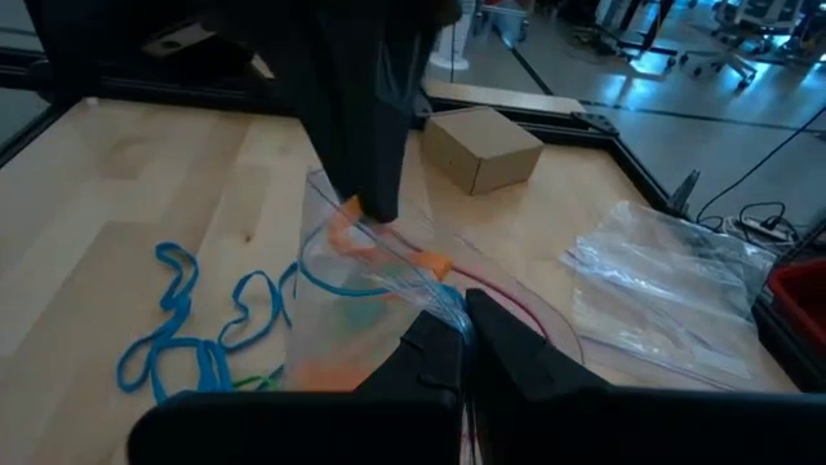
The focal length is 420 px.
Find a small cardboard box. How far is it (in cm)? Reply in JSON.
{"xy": [478, 146], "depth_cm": 47.7}
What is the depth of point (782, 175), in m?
2.506
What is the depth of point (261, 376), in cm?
28.8
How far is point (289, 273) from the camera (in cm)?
36.0
